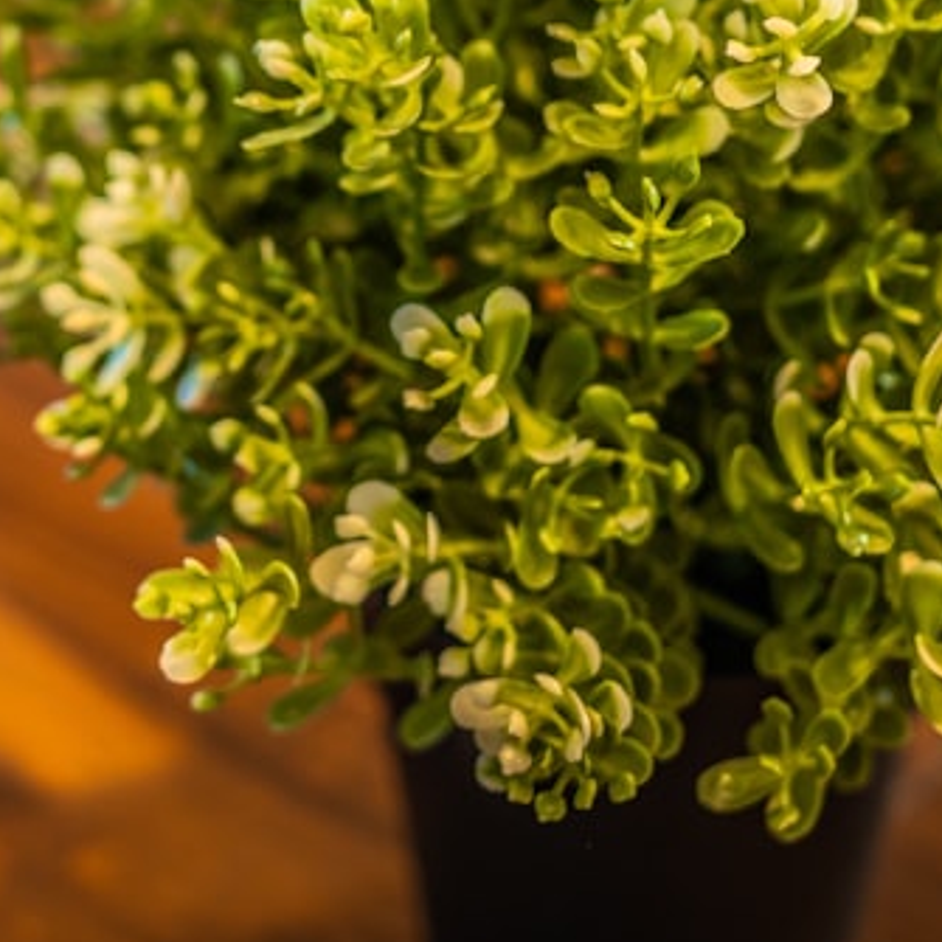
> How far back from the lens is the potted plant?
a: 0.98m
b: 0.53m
b
